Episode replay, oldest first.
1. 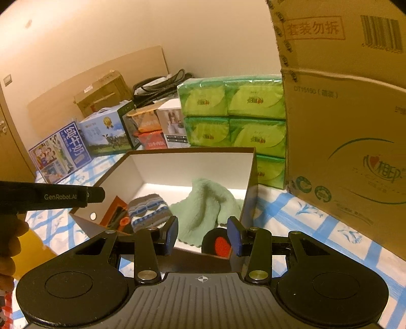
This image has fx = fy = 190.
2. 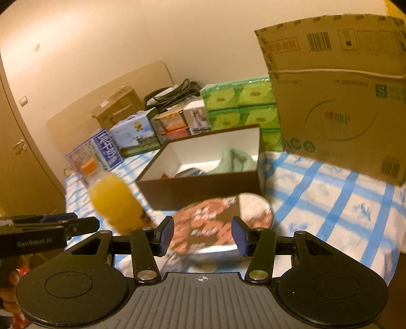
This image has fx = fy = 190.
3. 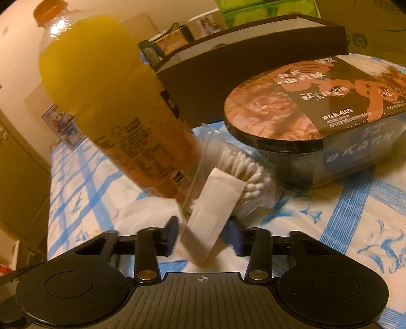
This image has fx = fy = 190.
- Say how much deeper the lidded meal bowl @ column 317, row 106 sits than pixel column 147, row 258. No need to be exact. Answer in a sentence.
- My estimate is 0.04 metres.
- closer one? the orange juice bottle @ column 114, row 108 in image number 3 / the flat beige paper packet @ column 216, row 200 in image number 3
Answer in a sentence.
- It's the orange juice bottle.
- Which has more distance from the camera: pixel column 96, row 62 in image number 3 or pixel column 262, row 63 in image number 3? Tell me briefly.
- Pixel column 262, row 63 in image number 3.
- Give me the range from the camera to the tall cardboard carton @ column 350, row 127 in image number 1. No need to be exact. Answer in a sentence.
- Its depth is about 0.20 metres.
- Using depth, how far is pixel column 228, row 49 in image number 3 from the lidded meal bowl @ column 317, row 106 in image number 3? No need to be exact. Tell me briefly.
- Best guess: 0.16 metres.
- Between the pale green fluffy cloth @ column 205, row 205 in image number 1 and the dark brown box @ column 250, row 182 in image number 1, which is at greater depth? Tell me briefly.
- The pale green fluffy cloth, I'd say.
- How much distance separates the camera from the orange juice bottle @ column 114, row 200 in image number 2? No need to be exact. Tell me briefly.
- 0.32 metres, roughly.
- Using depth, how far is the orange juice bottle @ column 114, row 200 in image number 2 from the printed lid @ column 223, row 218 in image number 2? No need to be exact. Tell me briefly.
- roughly 0.21 metres
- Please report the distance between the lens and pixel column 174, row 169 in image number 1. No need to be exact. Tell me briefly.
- About 0.47 metres from the camera.
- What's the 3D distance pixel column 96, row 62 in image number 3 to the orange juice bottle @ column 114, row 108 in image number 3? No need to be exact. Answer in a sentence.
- I get 0.04 metres.
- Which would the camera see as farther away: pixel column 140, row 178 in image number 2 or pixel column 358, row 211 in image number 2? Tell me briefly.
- pixel column 140, row 178 in image number 2
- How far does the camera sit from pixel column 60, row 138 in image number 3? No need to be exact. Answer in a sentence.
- Its depth is about 0.63 metres.
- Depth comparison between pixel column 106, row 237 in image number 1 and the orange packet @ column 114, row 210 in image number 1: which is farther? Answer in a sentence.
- The orange packet @ column 114, row 210 in image number 1 is further.
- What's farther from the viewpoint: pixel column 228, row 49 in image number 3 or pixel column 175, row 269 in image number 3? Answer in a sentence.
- Pixel column 228, row 49 in image number 3, it's more distant.
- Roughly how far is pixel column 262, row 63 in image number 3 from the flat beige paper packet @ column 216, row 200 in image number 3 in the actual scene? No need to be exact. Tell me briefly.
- Around 0.19 metres, point to point.
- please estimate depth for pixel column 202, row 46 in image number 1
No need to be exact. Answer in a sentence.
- I'd estimate 1.09 metres.
